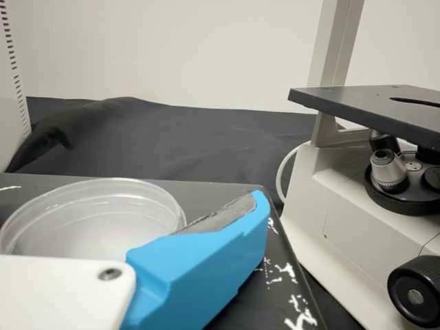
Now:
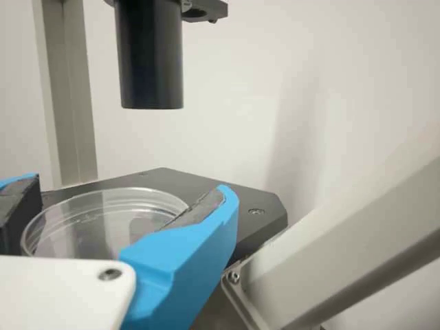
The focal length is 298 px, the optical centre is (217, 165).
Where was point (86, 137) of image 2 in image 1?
[348, 45]
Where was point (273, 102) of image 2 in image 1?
out of view
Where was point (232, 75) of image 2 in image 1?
out of view
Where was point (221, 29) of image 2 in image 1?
out of view
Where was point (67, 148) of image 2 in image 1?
[333, 52]
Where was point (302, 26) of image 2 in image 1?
out of view
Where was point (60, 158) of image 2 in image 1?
[325, 61]
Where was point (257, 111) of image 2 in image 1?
out of view
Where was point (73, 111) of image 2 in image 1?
[348, 16]
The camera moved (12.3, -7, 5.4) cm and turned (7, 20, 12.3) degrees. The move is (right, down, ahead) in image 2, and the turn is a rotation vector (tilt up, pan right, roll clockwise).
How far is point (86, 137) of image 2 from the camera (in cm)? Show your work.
In image 1: (348, 45)
Lens distortion: small
Corrected for the turn = (348, 45) rotated by (-7, -20, -12.3) degrees = (213, 81)
Parallax in x = 213 - 86 = 127 px
Pixels from centre = 213 - 217 = -4 px
Depth = (focal length × move right - pixels from centre × move ahead) / parallax = (298 × 12.3 - (-4) × 5.4) / 127 = (3665.4 - (-21.6)) / 127 = 3687 / 127 = 29.0 cm
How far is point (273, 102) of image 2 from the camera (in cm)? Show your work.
In image 1: out of view, so can't triangulate
Estimated depth ≈ 39.9 cm
